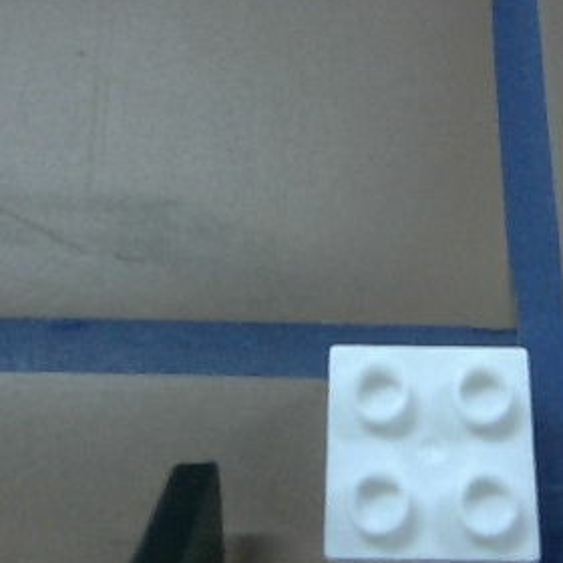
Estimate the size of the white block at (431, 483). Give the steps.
Physical span ≈ 3.1 cm
Endpoints: (431, 346), (431, 561)
Span in the image = 561 − 346 = 215 px
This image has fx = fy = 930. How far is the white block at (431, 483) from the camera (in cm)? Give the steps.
Depth = focal length × physical span / span in the image = 930 × 3.1 / 215 = 13.4 cm
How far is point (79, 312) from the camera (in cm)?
17.3
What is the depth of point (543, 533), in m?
0.157
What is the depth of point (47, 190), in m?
0.184
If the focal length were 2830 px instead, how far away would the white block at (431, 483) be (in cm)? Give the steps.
Depth = focal length × physical span / span in the image = 2830 × 3.1 / 215 = 40.8 cm
